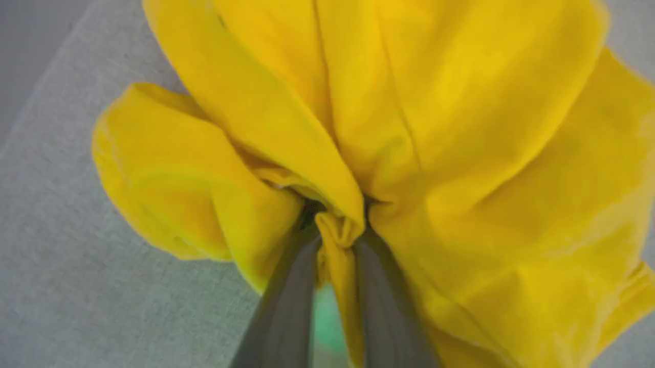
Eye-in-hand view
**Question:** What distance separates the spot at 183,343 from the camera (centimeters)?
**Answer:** I'd estimate 11.1 cm.

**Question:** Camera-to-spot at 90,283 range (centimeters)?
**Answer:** Estimated at 10.6 cm.

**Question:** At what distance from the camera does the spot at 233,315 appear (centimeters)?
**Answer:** Roughly 11.5 cm.

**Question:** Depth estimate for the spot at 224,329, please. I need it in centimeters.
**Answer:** 11.4 cm, roughly.

